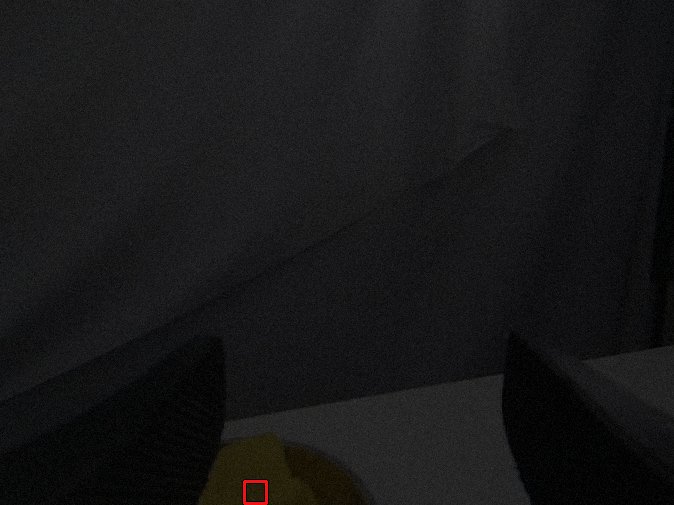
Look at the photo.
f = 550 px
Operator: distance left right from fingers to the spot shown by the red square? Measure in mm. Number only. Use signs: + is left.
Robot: 76
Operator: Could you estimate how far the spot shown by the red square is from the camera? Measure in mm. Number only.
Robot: 396
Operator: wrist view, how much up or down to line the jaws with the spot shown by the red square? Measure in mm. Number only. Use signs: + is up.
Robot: -229
